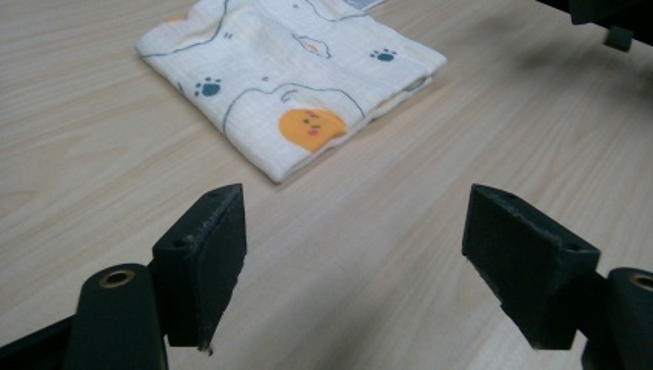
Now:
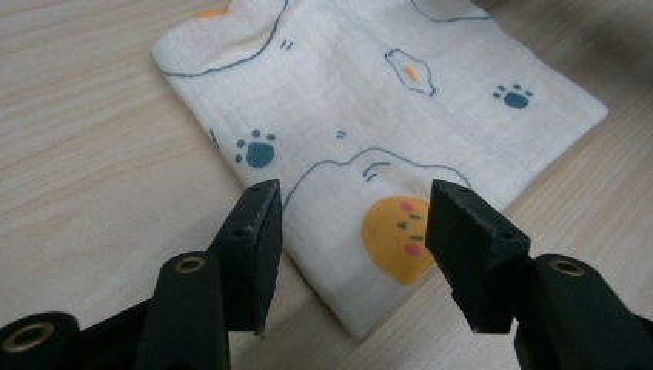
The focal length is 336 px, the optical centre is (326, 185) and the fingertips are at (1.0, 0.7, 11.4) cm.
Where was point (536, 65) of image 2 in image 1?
[398, 38]
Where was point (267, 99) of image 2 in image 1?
[215, 63]
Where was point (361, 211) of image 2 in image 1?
[278, 114]
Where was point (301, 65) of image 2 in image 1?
[238, 46]
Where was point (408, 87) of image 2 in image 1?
[309, 51]
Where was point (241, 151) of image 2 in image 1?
[198, 89]
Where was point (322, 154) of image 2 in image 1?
[252, 86]
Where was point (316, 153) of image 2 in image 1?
[248, 85]
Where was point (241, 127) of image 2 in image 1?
[198, 77]
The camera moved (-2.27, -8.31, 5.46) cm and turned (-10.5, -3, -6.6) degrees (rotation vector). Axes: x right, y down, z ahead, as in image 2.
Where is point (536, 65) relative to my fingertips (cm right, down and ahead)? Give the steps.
In image 1: (398, 38)
Lens distortion: small
Corrected for the turn = (398, 38) rotated by (10.5, 3, 6.6) degrees = (448, -34)
Shift in y = -34 - 65 = -99 px
Pixels from centre = -34 - 185 = -219 px
Depth = (focal length * move down - pixels from centre * move ahead) / shift = (336 * (-8.31) - (-219) * 5.46) / (-99) = (-2792.16 - (-1195.74)) / (-99) = -1596.42 / (-99) = 16.1 cm
Right of the camera = (x - centre x) * depth / focal length = (536 - 326) * 16.1 / 336 = 10.1 cm
Down from the camera = (y - centre y) * depth / focal length = (65 - 185) * 16.1 / 336 = -5.8 cm
From the fingertips = (right, down, depth) - fingertips = (10.1, -5.8, 16.1) - (1.0, 0.7, 11.4) = (9.1, -6.5, 4.7) cm
If I closed now, would that point be between the fingertips? no
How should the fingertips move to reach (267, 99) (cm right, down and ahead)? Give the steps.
In image 1: (215, 63)
Lens distortion: small
Corrected for the turn = (215, 63) rotated by (10.5, 3, 6.6) degrees = (244, -22)
Shift in y = -22 - 99 = -121 px
Pixels from centre = -22 - 185 = -207 px
Depth = (focal length * move down - pixels from centre * move ahead) / shift = (336 * (-8.31) - (-207) * 5.46) / (-121) = (-2792.16 - (-1130.22)) / (-121) = -1661.94 / (-121) = 13.7 cm
Right of the camera = (x - centre x) * depth / focal length = (267 - 326) * 13.7 / 336 = -2.4 cm
Down from the camera = (y - centre y) * depth / focal length = (99 - 185) * 13.7 / 336 = -3.5 cm
From the fingertips = (right, down, depth) - fingertips = (-2.4, -3.5, 13.7) - (1.0, 0.7, 11.4) = (-3.4, -4.2, 2.3) cm
If I closed now, would that point be between the fingertips? no
